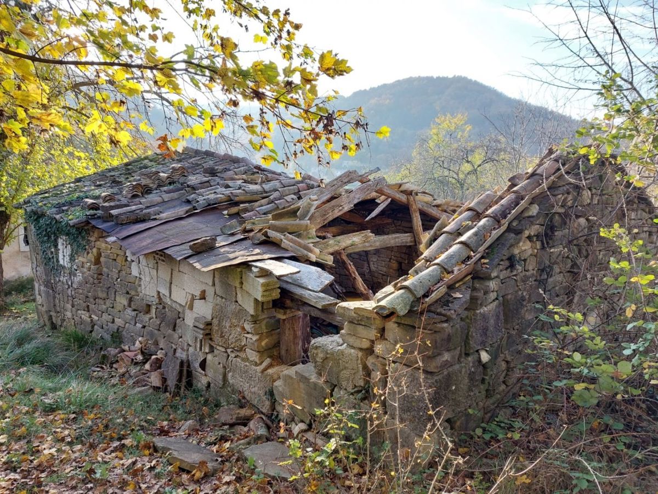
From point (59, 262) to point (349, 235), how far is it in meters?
6.00

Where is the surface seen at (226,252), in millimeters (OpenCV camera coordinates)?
(-1128, 64, 4539)

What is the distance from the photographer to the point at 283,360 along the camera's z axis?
453 cm

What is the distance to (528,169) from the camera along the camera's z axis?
4.27 m

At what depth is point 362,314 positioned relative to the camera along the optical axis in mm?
3262

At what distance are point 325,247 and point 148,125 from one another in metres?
2.63

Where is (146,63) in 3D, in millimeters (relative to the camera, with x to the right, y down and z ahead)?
(-1114, -1114, 2506)

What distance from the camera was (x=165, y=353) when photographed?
568cm

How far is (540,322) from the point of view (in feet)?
13.2

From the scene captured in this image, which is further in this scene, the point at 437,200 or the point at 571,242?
the point at 437,200

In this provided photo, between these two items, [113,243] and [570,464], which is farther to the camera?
[113,243]

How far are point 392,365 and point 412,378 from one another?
0.54 feet

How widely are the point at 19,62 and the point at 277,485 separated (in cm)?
317

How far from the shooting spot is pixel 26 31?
2184 millimetres

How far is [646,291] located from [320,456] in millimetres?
2472

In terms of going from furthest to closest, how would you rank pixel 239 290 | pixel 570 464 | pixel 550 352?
pixel 239 290 > pixel 550 352 > pixel 570 464

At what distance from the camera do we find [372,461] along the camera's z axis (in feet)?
10.8

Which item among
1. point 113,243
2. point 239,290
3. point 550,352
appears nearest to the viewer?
point 550,352

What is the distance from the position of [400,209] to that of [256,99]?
17.9 feet

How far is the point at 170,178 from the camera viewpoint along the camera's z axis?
7.72 m

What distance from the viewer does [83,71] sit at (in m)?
2.95

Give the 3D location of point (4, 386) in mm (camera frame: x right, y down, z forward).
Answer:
(-3902, 1679, 4949)

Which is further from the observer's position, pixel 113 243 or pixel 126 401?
pixel 113 243
